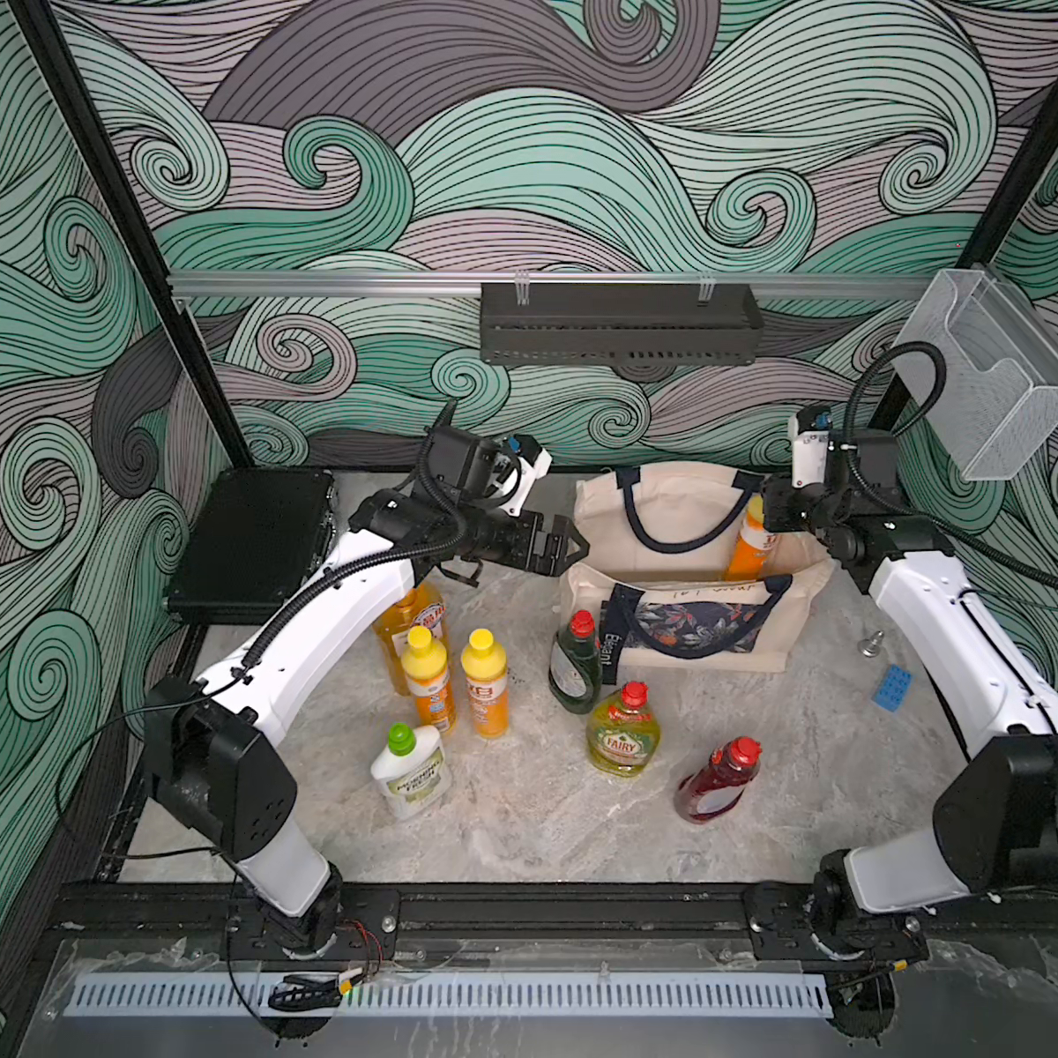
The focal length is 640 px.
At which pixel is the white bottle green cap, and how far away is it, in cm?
(413, 774), 74.7 cm
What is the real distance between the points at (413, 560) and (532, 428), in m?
0.70
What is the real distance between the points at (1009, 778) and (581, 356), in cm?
81.1
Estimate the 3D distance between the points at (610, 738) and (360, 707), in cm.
36.8
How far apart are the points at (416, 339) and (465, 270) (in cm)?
14.9
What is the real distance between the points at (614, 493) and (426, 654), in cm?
35.3
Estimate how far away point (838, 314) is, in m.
1.03
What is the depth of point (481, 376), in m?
1.13
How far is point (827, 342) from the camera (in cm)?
107.3
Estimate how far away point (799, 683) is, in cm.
95.6
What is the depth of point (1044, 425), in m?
0.78
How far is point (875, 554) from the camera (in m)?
0.57
